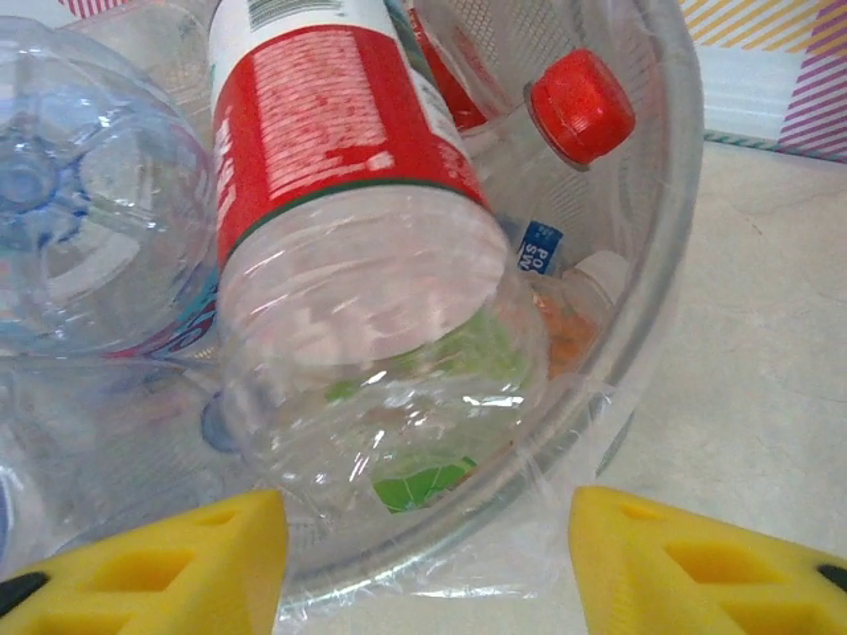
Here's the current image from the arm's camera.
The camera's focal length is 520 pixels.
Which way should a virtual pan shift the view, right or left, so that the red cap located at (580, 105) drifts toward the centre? Right.
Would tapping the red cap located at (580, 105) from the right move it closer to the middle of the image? Yes.
